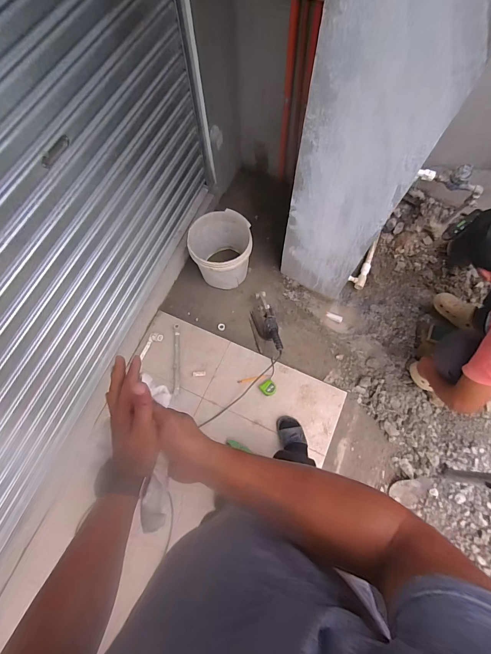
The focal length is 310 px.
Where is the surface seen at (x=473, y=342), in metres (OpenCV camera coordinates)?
(0.747, 0.052, 1.006)

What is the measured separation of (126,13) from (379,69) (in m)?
0.762

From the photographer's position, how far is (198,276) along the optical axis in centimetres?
175.1

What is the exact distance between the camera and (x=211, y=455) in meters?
0.387

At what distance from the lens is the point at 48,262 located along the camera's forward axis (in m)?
0.987

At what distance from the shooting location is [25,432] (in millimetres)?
1215

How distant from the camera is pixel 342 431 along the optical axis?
4.832ft

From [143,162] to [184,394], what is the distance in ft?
3.397

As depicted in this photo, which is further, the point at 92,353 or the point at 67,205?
the point at 92,353

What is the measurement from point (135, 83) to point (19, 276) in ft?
2.461

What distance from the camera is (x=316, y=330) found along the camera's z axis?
1.674 m

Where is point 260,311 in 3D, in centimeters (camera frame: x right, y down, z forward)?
(8.0, -8.4, 163.2)

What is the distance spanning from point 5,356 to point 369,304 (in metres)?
1.758

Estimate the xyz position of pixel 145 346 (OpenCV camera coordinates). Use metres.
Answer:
(-0.524, 0.104, 1.619)

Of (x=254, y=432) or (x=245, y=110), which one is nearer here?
(x=254, y=432)

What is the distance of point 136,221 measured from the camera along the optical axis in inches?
52.44

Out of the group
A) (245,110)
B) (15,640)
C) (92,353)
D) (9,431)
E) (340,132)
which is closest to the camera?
(15,640)

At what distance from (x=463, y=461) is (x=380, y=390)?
46.9cm

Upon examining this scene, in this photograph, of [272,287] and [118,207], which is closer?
[118,207]

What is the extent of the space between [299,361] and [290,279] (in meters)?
0.496

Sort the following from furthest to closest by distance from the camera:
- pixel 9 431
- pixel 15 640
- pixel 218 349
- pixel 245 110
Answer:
1. pixel 245 110
2. pixel 218 349
3. pixel 9 431
4. pixel 15 640

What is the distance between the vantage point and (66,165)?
89.7 cm

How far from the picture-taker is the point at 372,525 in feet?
0.989
